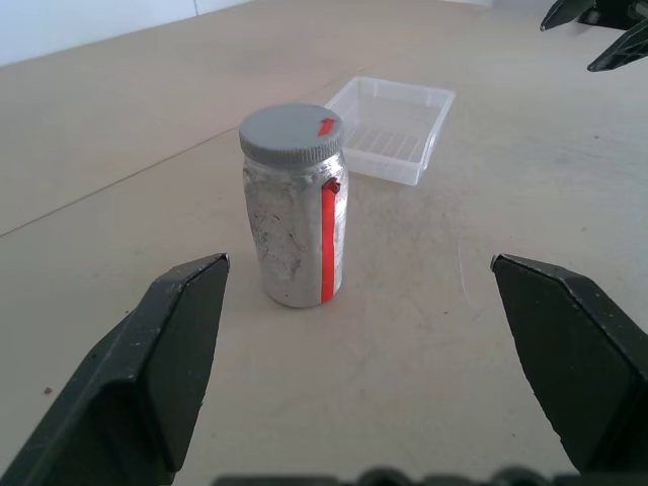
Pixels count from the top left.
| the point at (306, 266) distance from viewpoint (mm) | 216 |
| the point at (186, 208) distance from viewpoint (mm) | 313 |
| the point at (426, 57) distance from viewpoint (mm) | 554 |
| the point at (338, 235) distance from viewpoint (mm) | 216 |
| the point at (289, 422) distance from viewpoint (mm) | 189 |
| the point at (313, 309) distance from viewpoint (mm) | 243 |
